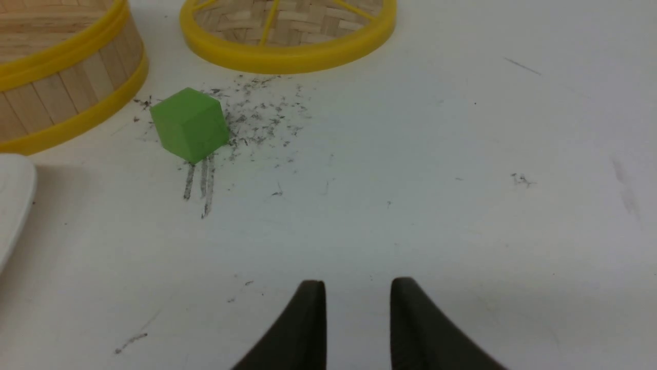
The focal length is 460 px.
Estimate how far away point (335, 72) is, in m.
0.419
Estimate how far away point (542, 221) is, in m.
0.284
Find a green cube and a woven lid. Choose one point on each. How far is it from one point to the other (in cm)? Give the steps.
Green cube: at (190, 125), depth ≈ 31.6 cm
Woven lid: at (287, 31), depth ≈ 43.0 cm
Gap across the image ≈ 11.6 cm
Depth gap = 43.0 − 31.6 = 11.4 cm
Straight-line distance = √(gap across the image² + depth gap²) = √(11.6² + 11.4²) = 16.3 cm
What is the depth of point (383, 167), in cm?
32.5
